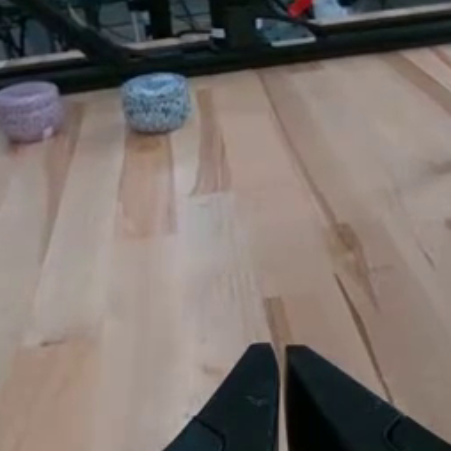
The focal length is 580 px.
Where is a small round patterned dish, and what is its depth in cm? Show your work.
Location: (157, 93)
Opposite edges: (123, 102), (189, 102)
Span in pixels = 189 − 123 = 66 px
Actual span ≈ 5.8 cm
Depth = focal length × actual span / span in pixels = 580 × 5.8 / 66 = 51.0 cm
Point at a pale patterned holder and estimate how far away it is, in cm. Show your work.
Location: (27, 103)
Opposite edges: (20, 85), (38, 138)
Span in pixels = √((38 − 20)² + (138 − 85)²) = 56 px
Actual span ≈ 5.1 cm
Depth = focal length × actual span / span in pixels = 580 × 5.1 / 56 = 52.8 cm
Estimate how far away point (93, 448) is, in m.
0.25
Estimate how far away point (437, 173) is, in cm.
41.5
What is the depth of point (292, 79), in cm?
60.4
